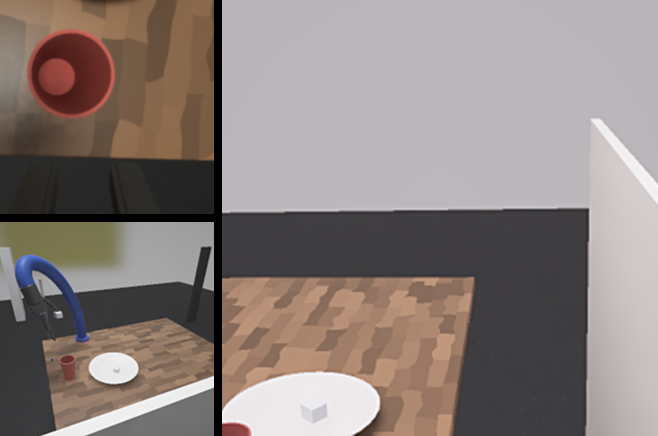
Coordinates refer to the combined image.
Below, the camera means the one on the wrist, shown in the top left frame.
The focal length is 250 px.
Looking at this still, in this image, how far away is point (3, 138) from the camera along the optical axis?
280mm

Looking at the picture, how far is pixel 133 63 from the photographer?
32.4 cm

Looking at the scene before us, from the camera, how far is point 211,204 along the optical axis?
1.40 m

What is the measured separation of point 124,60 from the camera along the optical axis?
0.32 metres

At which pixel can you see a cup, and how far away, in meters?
(70, 73), 0.294 meters

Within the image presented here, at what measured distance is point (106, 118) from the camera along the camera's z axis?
1.046ft

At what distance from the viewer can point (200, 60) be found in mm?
356
